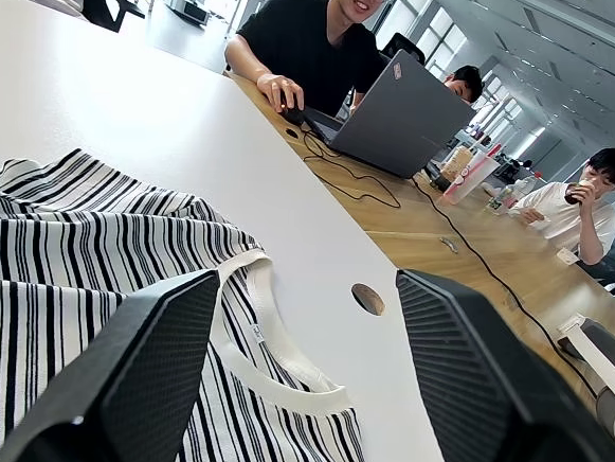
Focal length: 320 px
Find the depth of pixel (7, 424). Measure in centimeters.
13.8 cm

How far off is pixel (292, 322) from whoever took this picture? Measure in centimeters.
28.0 cm

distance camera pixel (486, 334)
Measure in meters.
0.061 m

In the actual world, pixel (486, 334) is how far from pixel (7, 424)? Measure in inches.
7.8 in

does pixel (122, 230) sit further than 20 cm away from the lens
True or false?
true

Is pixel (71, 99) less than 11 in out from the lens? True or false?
false

